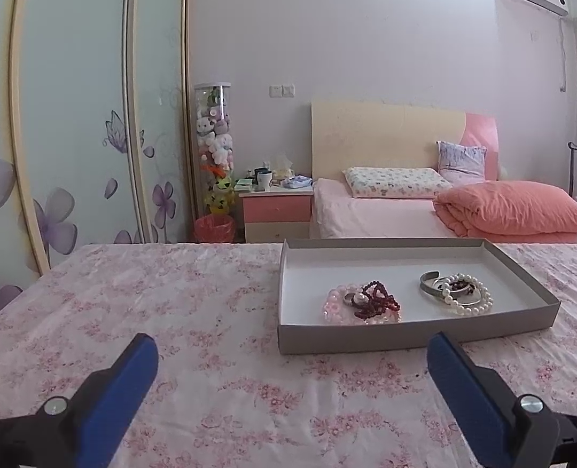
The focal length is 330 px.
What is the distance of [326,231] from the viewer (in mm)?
1524

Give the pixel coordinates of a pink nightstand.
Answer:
[275,215]

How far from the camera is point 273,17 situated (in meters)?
1.977

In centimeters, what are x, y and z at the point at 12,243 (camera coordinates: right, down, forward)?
(-74.9, 1.6, 65.7)

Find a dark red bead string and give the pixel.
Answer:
(377,298)

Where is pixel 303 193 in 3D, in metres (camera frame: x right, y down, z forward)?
(0.091, -0.254, 2.045)

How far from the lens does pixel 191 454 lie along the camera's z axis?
187 mm

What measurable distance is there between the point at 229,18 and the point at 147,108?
1025mm

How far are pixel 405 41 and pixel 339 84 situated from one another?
2.057 feet

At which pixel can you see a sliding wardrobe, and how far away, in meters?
(27, 110), 0.707 meters

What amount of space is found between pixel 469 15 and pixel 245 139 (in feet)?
6.847

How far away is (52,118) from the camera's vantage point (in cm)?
84.0

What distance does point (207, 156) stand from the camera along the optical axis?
2133 millimetres

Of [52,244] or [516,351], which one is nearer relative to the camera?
[516,351]

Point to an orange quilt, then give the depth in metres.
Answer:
(509, 212), 1.123 metres

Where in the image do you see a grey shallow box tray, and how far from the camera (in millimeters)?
[407, 339], 283 millimeters

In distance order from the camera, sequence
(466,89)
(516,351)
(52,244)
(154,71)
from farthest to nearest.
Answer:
(466,89) > (154,71) > (52,244) > (516,351)

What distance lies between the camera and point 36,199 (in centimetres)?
79.7

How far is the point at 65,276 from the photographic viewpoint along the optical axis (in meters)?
0.441

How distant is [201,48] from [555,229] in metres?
2.431

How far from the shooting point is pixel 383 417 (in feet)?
0.715

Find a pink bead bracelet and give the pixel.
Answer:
(338,310)
